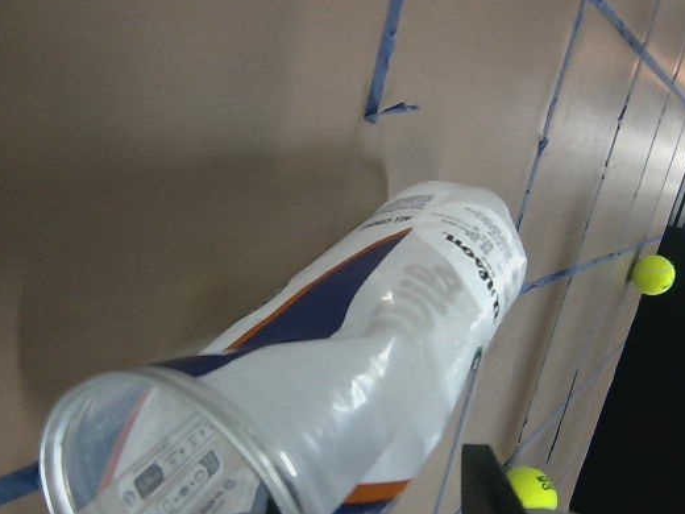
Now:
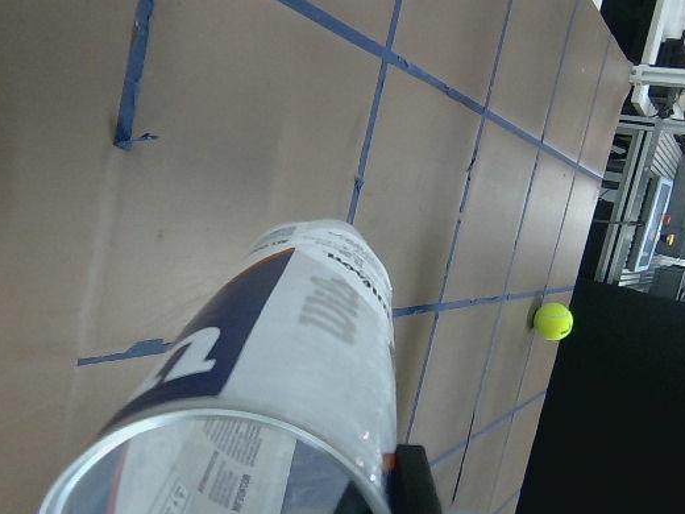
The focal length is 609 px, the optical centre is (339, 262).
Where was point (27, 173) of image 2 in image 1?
[288, 159]
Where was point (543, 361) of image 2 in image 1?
[628, 315]
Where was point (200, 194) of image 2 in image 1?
[425, 169]
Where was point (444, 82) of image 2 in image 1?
[621, 19]
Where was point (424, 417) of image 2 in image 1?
[545, 381]
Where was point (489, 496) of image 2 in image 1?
[571, 449]
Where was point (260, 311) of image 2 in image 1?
moved
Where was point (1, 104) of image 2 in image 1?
[274, 73]
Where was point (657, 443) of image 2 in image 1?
out of view
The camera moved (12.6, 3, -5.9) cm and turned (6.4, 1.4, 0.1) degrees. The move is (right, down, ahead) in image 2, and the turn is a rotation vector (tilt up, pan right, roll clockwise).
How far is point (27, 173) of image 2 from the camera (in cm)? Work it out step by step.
Same point in image 1: (288, 159)
Lens distortion: small
With the camera's turn undone = (288, 159) rotated by (-6.4, -1.4, -0.1) degrees = (274, 228)
Parallax in x = 274 − 27 = 247 px
Pixels from centre = 274 − 339 = -65 px
Depth = (focal length × move right − pixels from centre × move ahead) / parallax = (609 × 12.6 − (-65) × (-5.9)) / 247 = (7673.4 − 383.5) / 247 = 7289.9 / 247 = 29.5 cm
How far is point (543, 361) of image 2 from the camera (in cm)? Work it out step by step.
Same point in image 1: (628, 315)
Lens distortion: small
With the camera's turn undone = (628, 315) rotated by (-6.4, -1.4, -0.1) degrees = (615, 383)
Parallax in x = 615 − 543 = 72 px
Pixels from centre = 615 − 339 = 276 px
Depth = (focal length × move right − pixels from centre × move ahead) / parallax = (609 × 12.6 − 276 × (-5.9)) / 72 = (7673.4 − (-1628.4)) / 72 = 9301.8 / 72 = 129.2 cm
